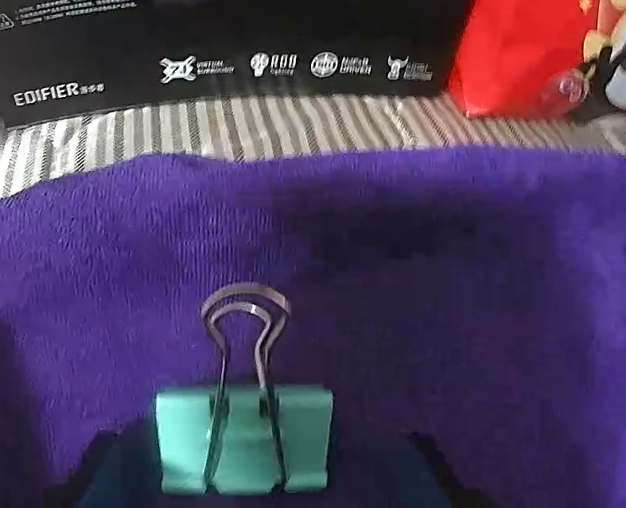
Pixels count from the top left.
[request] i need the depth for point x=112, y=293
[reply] Point x=112, y=293 sits about 12.4 cm away.
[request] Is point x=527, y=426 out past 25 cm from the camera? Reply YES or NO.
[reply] NO.
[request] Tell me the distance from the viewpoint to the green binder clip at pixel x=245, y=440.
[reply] It's about 10.6 cm away.
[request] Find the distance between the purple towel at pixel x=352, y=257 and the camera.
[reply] 15.0 cm.
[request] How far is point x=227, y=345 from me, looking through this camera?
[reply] Looks like 12.5 cm.
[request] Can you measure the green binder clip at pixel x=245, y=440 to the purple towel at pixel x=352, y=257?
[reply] Best guess: 6.7 cm.
